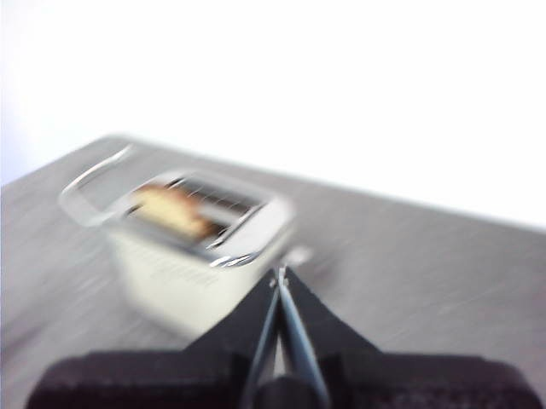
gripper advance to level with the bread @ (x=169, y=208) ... 0.359 m
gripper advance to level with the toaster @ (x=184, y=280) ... 0.313 m
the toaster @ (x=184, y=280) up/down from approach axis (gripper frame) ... Down 0.195 m
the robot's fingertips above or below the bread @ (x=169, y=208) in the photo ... Below
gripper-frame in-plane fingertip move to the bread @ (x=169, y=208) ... Left 0.144 m; down 0.115 m
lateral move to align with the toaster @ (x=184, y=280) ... Left 0.120 m
